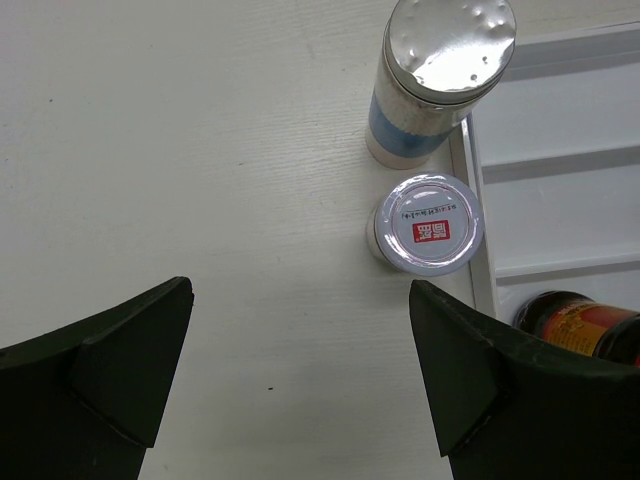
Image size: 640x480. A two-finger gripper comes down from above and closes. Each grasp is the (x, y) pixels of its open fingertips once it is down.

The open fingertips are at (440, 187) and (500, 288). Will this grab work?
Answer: No

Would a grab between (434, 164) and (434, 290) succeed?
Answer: No

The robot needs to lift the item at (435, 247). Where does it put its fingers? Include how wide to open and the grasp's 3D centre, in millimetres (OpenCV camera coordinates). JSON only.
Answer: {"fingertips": [[370, 190], [474, 259]], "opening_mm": 80, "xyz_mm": [71, -12, 254]}

